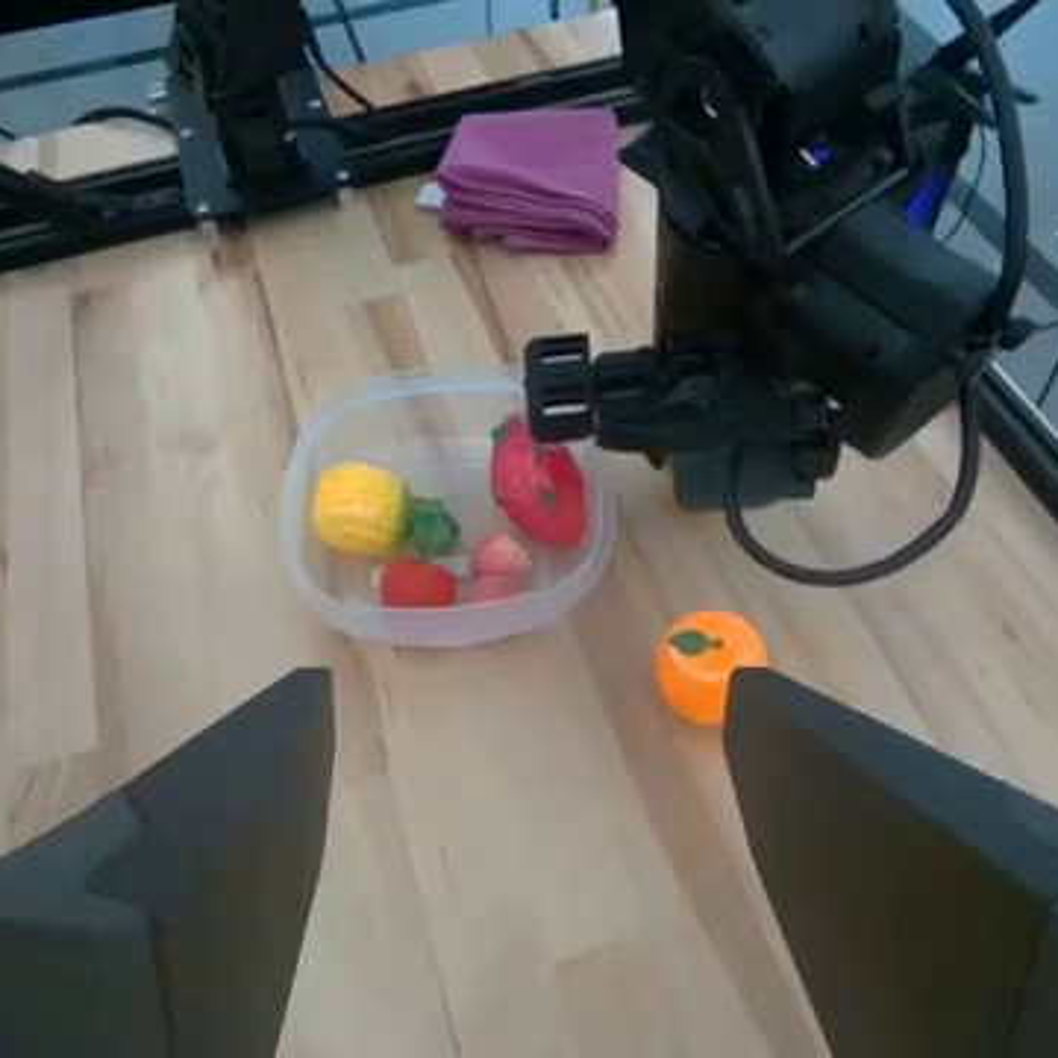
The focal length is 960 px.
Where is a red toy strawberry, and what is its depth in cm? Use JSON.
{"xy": [536, 480], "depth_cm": 50.5}
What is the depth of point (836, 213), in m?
0.329
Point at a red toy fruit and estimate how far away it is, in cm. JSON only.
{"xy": [418, 586], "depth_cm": 49.9}
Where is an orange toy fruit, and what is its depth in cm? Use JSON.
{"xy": [706, 648], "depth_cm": 44.3}
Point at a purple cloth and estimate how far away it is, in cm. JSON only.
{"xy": [530, 163], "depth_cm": 68.7}
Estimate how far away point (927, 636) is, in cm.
49.0
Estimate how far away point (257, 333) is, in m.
0.658
